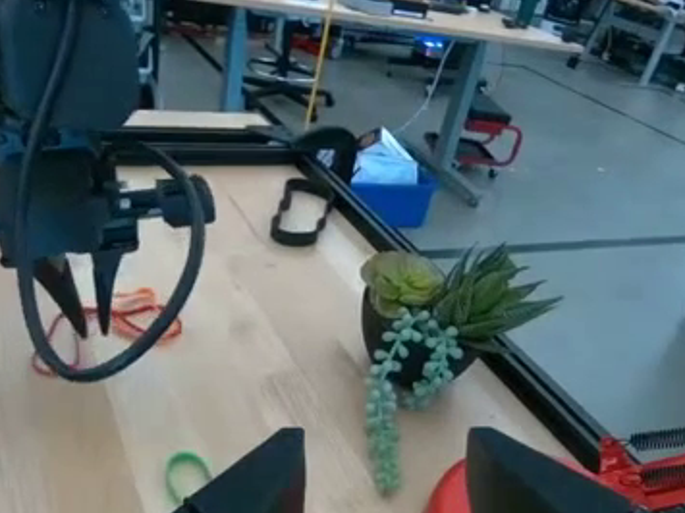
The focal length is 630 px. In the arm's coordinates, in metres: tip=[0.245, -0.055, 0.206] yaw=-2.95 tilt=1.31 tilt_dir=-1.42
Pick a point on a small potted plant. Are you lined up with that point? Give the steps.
Small potted plant: pixel (438, 313)
Where the gripper would land if lowered straight down: below the picture
Error right in the picture ~ 0.092 m
Error up in the picture ~ 0.285 m
Picture right, in the arm's axes = (cos(yaw), sin(yaw)) = (cos(-2.95), sin(-2.95)) = (-0.982, -0.190)
Picture up, in the arm's axes = (-sin(yaw), cos(yaw)) = (0.190, -0.982)
Move = error right * picture right + error up * picture up = 0.092 * (-0.982, -0.190) + 0.285 * (0.190, -0.982) = (-0.036, -0.297) m
Goal = tip + move = (0.245, -0.055) + (-0.036, -0.297) = (0.209, -0.352) m
Length of the move = sqrt((-0.036)**2 + (-0.297)**2) = 0.299 m
Lined up (within 0.02 m)? 0.299 >= 0.02, so no
